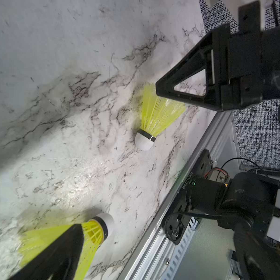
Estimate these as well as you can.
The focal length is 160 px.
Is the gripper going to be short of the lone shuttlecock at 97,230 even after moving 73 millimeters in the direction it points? Nope.
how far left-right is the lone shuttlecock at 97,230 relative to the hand Maybe 5.7 centimeters left.
